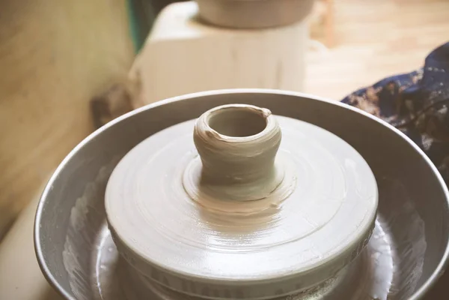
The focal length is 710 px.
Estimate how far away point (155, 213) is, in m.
0.73
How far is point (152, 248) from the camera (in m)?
0.69
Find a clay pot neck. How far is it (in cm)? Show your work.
Pixel: (239, 151)
Edges: (227, 105), (251, 199)
Apparent size = √((251 - 227)² + (199 - 105)²) = 97 px
True size ≈ 10.0 cm
Distance = focal length · true size / apparent size = 710 · 10.0 / 97 = 73.2 cm
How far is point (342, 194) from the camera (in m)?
0.75
